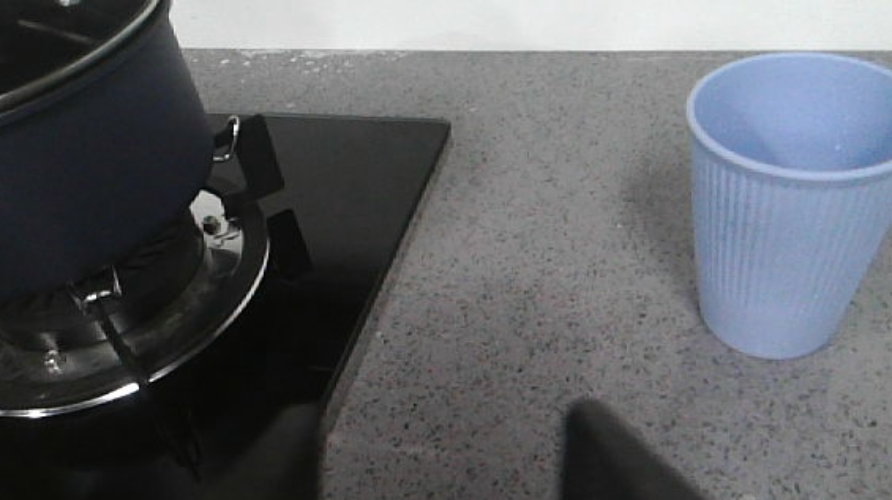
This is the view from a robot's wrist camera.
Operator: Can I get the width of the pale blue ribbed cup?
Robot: 7.5 centimetres
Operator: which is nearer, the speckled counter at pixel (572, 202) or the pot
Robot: the pot
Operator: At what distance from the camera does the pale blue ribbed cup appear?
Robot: 25.7 centimetres
